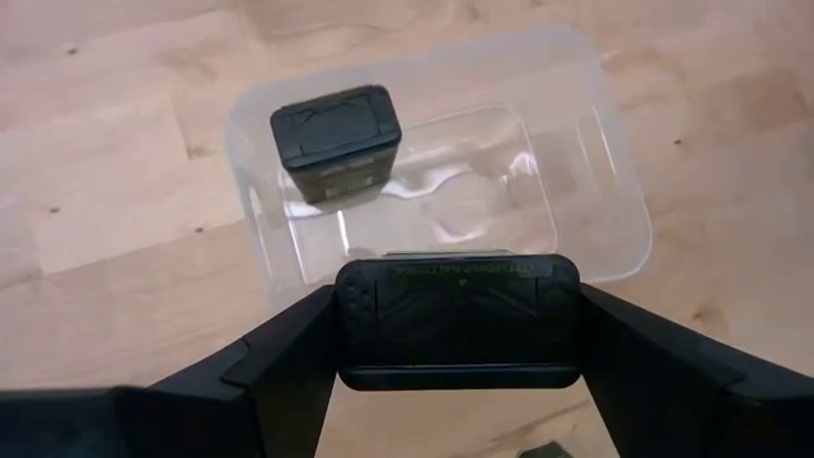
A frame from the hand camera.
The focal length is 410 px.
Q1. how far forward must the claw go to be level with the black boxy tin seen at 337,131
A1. Approximately 3.9 in.

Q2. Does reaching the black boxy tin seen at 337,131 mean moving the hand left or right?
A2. Left.

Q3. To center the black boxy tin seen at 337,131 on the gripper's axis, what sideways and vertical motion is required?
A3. Left: 1.7 in, up: 1.4 in.

